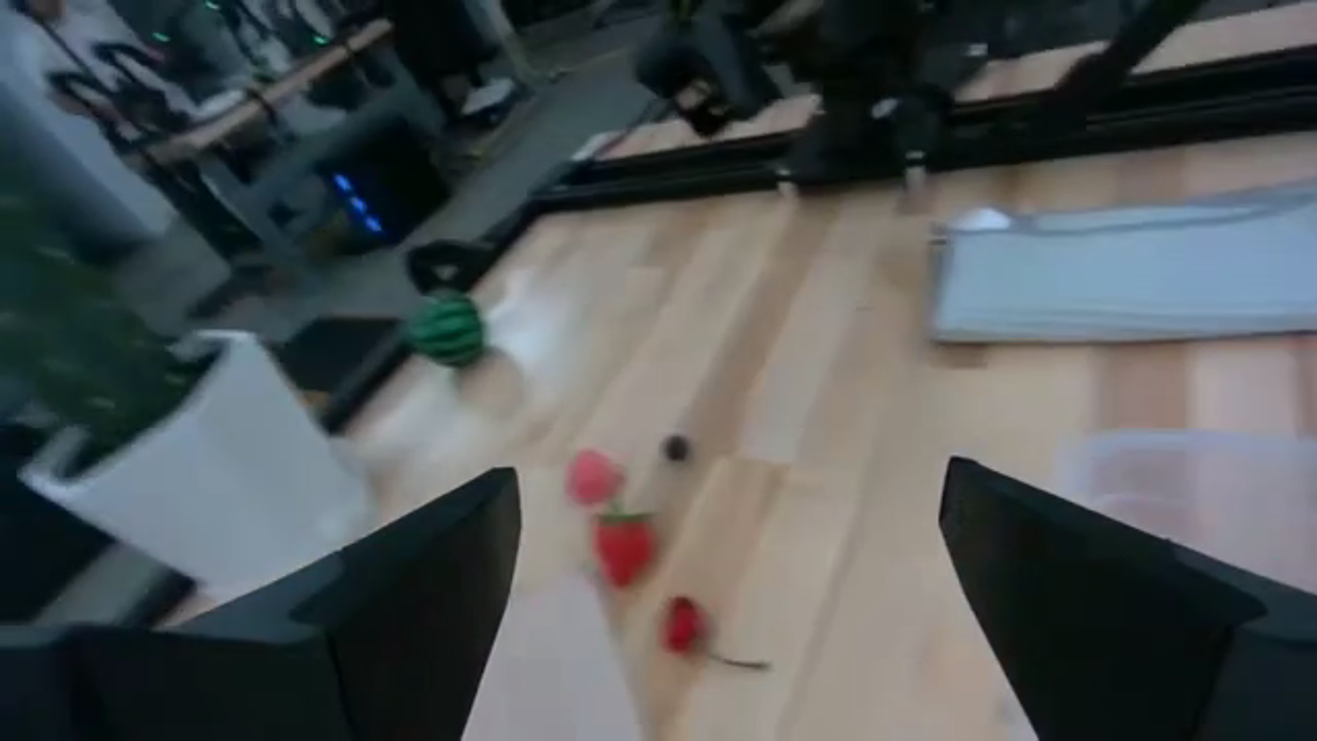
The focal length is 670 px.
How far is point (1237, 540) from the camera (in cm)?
25.5
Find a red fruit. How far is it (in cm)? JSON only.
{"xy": [624, 532], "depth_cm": 34.0}
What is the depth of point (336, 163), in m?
3.05
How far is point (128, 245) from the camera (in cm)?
382.4
